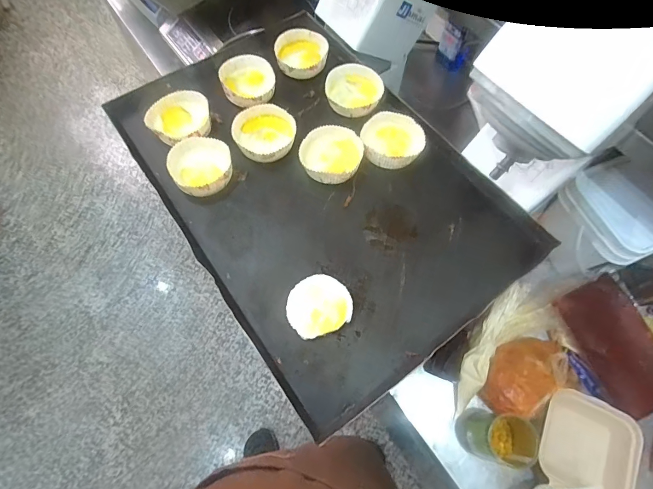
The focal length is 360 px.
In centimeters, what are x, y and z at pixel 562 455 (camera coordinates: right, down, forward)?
(43.3, 38.9, 66.7)

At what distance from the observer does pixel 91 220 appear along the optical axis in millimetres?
1697

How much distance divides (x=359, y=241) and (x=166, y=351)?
4.093 feet

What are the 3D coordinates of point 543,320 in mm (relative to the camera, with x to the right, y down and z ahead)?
(404, 142, 674)

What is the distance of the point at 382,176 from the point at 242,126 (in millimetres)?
236

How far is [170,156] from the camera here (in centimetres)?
53.4

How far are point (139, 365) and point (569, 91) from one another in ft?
5.210

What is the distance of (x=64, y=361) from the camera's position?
1.422 meters

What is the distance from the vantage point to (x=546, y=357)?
64.3cm

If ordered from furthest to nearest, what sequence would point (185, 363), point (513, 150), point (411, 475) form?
point (185, 363), point (411, 475), point (513, 150)

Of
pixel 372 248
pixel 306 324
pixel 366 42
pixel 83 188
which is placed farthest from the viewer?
pixel 83 188

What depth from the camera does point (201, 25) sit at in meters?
0.947

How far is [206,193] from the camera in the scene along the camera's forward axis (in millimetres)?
527

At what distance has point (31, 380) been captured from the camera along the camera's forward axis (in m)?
1.404

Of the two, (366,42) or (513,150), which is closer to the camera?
(513,150)

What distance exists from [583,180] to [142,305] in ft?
5.123

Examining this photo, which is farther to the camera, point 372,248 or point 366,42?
point 366,42

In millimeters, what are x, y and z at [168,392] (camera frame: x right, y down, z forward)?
(-607, 570, 1392)

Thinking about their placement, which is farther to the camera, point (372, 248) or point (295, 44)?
point (295, 44)

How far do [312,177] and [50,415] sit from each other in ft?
4.919

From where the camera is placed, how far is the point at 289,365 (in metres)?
0.434

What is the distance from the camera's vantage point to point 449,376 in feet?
2.083

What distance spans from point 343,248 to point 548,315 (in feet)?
1.466
